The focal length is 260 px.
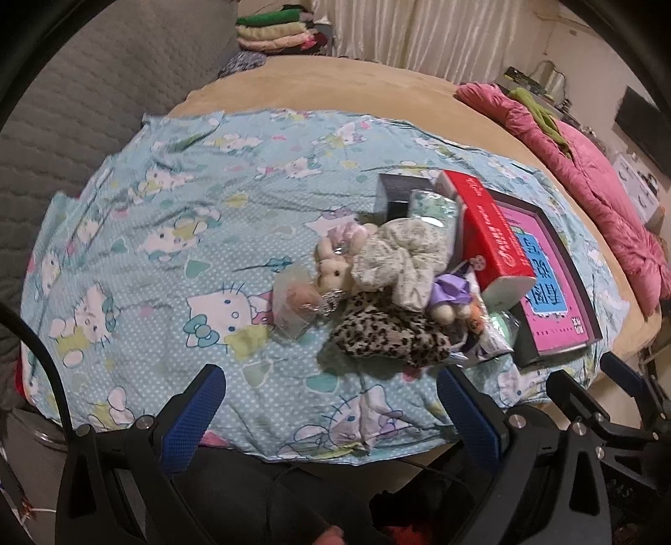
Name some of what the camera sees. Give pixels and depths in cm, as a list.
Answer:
- leopard scrunchie (390, 336): 20.0 cm
- purple-bowed plush (449, 294): 21.3 cm
- red tissue pack (491, 235): 23.4 cm
- Hello Kitty cloth (168, 235): 28.9 cm
- cream floral scrunchie (399, 256): 20.7 cm
- small plush doll (336, 268): 25.0 cm

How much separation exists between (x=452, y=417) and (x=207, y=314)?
0.769ft

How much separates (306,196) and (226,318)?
0.212 metres

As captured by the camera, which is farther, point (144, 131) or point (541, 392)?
point (144, 131)

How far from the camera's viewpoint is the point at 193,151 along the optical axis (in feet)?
1.301

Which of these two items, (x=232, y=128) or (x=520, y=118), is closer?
(x=232, y=128)

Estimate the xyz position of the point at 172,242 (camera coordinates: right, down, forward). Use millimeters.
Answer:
(-210, -65, 285)

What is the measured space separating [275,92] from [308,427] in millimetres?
868

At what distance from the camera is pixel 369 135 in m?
0.493

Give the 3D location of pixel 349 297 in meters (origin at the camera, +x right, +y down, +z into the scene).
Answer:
(0.016, 0.005, 0.250)

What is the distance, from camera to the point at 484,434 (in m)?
0.066

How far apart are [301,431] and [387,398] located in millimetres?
84

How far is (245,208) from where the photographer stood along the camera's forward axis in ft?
1.074

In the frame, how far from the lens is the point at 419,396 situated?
0.226 m

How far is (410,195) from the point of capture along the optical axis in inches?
11.33

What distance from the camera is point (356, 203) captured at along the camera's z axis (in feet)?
1.200

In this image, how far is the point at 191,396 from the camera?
8.0 cm
